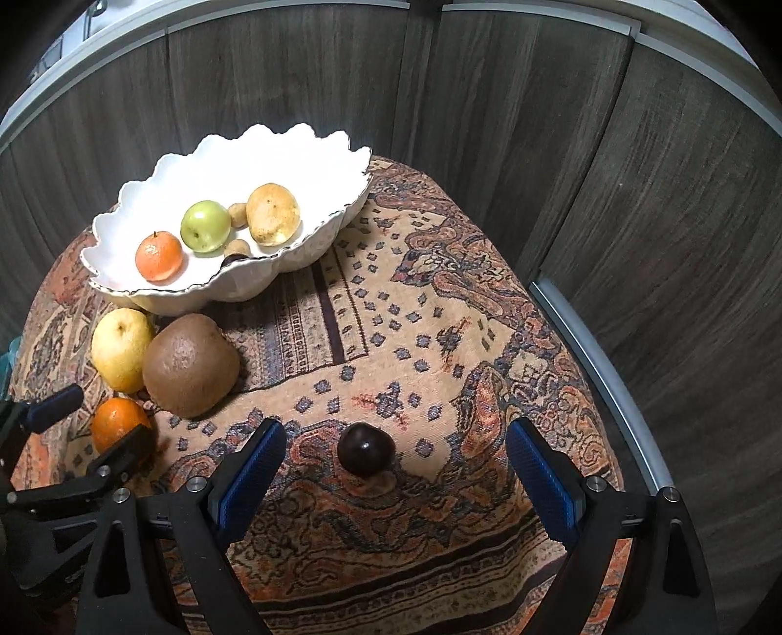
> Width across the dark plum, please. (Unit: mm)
That'd be about 30 millimeters.
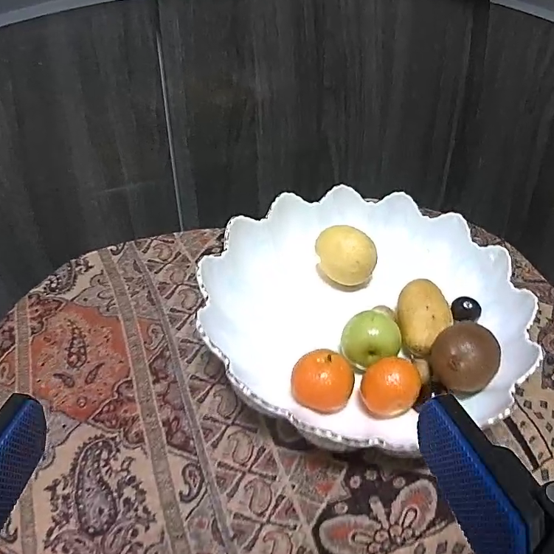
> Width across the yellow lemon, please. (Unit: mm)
That'd be about 55 millimeters.
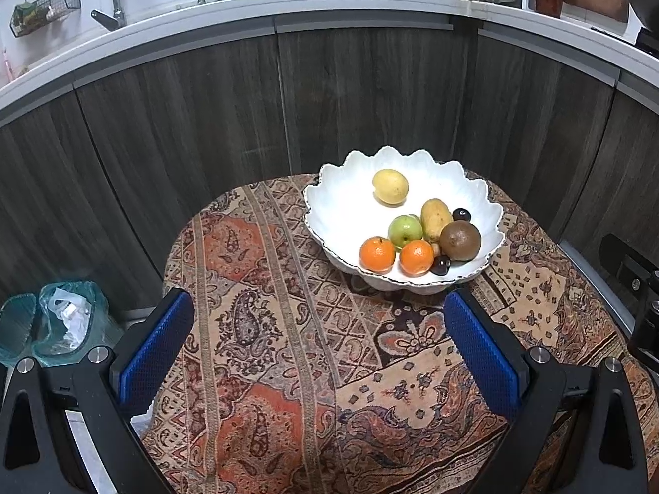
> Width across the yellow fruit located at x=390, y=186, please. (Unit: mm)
That'd be about 55 millimeters.
